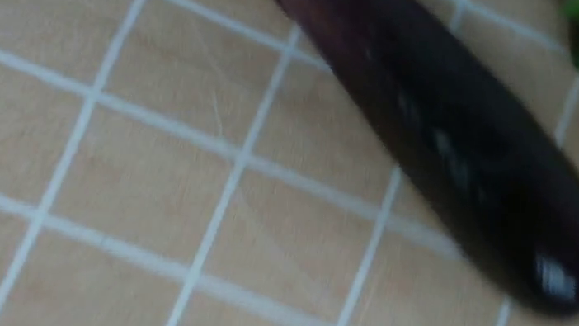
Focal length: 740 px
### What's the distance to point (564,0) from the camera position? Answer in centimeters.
Its depth is about 23.9cm.

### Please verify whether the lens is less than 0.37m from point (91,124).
yes

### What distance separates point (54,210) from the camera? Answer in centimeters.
About 22.2cm from the camera.

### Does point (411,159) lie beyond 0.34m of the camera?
no

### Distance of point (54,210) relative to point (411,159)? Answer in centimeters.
Just about 10.3cm.

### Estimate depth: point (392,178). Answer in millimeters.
About 231mm from the camera.

